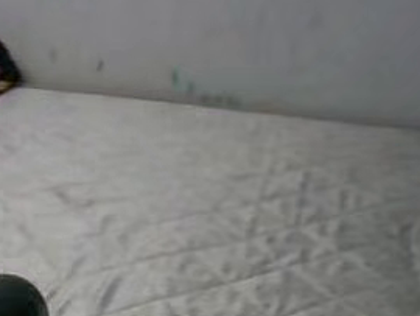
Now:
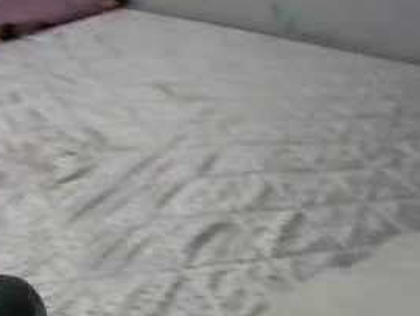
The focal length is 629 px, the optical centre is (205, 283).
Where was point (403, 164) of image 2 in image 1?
[311, 257]
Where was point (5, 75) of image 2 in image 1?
out of view
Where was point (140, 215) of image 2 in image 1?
out of view
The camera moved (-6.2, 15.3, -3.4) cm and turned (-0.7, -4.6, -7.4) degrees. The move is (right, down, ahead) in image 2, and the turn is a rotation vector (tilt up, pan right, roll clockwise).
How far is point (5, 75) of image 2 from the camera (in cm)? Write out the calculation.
In image 1: out of view, so can't triangulate
Depth ≈ 107.0 cm
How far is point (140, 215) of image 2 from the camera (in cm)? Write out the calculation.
In image 1: out of view, so can't triangulate
Depth ≈ 70.6 cm
